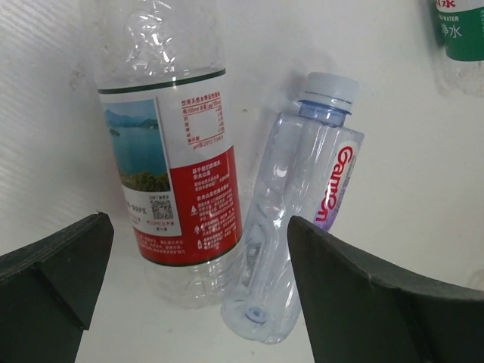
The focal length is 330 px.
1. What's the lateral misalignment of the green label relative to the jaws? I need it in meters.
0.184 metres to the right
2. In this picture, the bottle near (314, 145) is left of the gripper or right?
Right
3. The bottle near (314, 145): how far in front of the fingers, along the direction the hand points? I need it in meters.
0.055 metres
